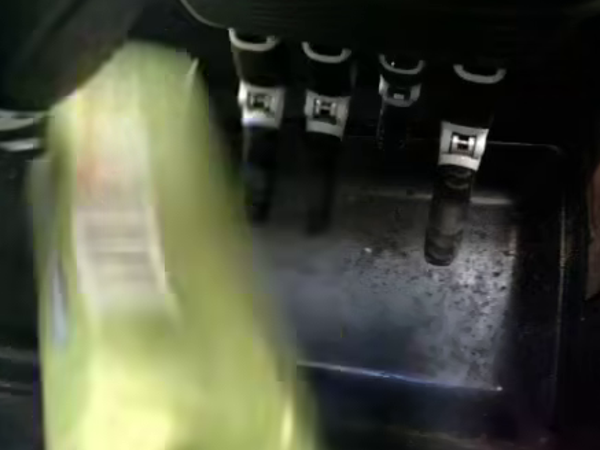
(1) What's the distance from my viewpoint to pixel (549, 158)? Round it.
Solution: ~0.29 m
(2) Estimate the real-world distance between pixel (273, 236) and pixel (562, 371). Round it.
Solution: ~0.21 m
(3) Find the distance between pixel (562, 371) and the camera. Round it.
Solution: ~0.24 m
(4) Is pixel (522, 229) or pixel (360, 168) the nearer one?
Solution: pixel (522, 229)
(5) How far does pixel (273, 236) lie from the point of view of this shot? Round it.
Solution: ~0.36 m
